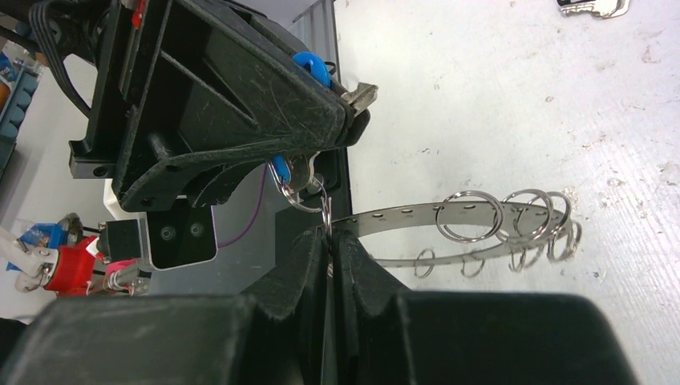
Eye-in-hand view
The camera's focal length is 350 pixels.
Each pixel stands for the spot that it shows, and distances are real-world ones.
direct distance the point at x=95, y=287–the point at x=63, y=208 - 1413 millimeters
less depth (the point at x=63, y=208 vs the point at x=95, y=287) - the point at x=95, y=287
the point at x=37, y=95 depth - 2081 millimeters
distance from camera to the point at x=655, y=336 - 238 millimeters
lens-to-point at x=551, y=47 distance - 347 millimeters
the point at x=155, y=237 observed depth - 197 millimeters
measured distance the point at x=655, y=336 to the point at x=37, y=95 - 2832 millimeters
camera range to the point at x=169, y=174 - 145 millimeters
